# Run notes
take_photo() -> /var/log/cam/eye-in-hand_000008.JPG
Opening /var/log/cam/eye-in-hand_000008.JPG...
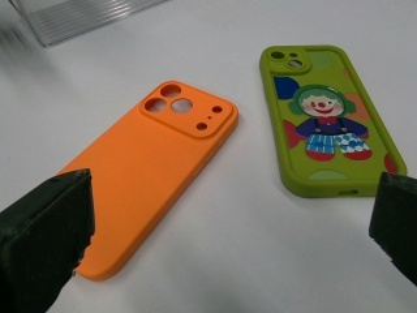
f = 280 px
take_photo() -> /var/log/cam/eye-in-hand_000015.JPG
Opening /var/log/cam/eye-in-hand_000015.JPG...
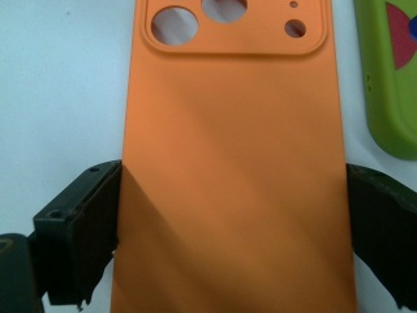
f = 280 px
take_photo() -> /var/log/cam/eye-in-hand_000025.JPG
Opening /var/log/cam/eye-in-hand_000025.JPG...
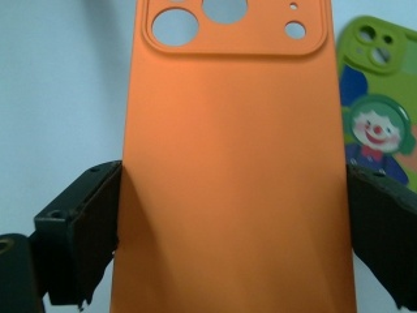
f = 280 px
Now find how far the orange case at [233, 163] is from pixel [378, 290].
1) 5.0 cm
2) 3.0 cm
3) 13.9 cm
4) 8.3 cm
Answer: 3)
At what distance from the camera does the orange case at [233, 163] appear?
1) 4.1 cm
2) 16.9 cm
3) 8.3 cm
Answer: 3)
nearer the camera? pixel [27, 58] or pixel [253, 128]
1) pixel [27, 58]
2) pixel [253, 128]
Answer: 2)
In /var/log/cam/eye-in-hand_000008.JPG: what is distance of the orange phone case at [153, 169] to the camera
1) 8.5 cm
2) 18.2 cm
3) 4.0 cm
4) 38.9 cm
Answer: 2)
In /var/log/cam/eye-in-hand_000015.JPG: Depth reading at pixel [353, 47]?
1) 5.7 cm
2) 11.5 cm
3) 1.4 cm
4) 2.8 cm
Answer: 2)
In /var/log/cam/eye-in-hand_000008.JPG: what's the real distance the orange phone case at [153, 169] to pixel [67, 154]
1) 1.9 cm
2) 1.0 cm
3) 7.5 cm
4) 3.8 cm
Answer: 3)
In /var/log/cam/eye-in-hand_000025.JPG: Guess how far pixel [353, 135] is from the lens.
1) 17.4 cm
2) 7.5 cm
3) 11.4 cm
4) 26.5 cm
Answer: 1)
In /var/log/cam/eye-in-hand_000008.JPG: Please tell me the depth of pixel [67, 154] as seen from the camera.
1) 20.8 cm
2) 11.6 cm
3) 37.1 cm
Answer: 1)
